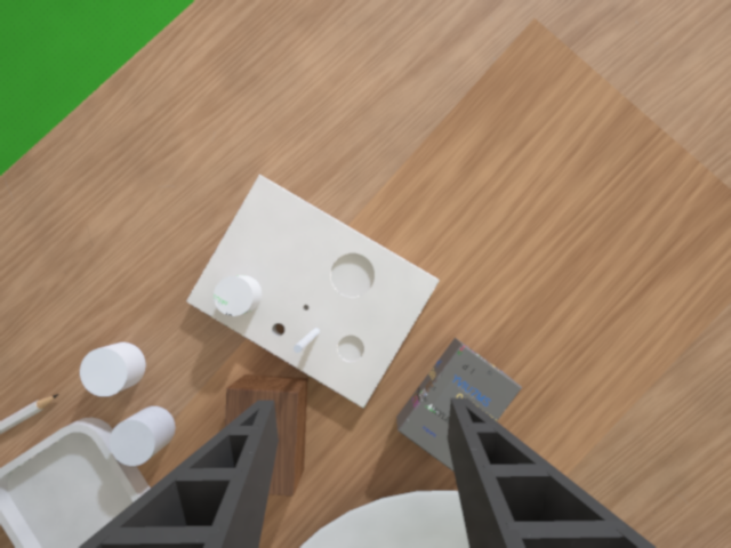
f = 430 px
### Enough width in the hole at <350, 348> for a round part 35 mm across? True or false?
false

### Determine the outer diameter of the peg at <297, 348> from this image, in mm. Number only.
4

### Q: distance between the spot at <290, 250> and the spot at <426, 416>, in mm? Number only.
129

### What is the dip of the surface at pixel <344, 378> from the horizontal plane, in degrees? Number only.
0

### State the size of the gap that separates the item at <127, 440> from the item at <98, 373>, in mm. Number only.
17

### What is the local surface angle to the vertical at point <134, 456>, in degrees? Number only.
90

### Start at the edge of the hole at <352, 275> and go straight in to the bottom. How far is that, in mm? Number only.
4

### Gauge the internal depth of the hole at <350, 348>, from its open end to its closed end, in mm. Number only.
3

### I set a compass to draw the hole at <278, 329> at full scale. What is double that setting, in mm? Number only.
9

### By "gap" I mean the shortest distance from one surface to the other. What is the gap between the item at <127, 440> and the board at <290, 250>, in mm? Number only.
71

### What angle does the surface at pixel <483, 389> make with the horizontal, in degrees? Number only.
0

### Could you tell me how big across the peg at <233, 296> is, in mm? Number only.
23

